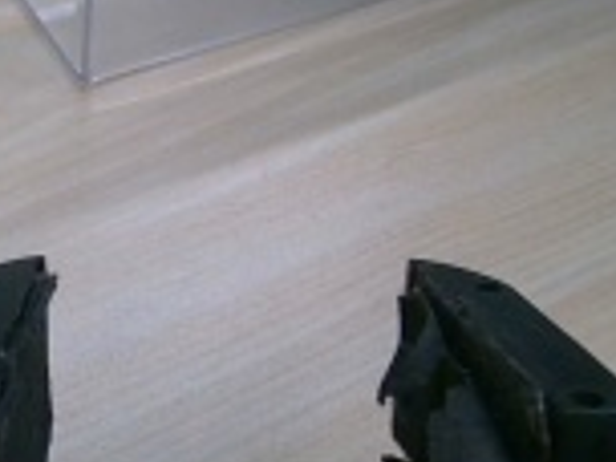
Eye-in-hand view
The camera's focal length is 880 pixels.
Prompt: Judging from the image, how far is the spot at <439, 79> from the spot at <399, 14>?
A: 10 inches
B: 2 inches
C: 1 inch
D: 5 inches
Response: C

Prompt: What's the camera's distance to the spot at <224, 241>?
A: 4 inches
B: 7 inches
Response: B

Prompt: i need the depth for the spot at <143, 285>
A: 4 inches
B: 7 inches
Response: B

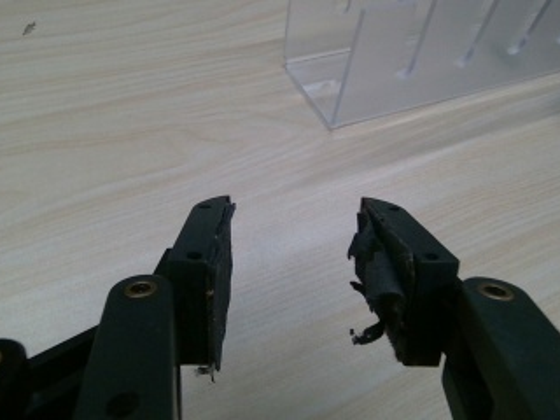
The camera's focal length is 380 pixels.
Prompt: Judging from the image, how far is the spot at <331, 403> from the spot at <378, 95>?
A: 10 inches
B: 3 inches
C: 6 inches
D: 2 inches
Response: C

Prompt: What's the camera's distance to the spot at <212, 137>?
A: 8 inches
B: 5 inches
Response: A

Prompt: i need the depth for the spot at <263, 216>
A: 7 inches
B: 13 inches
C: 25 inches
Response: A

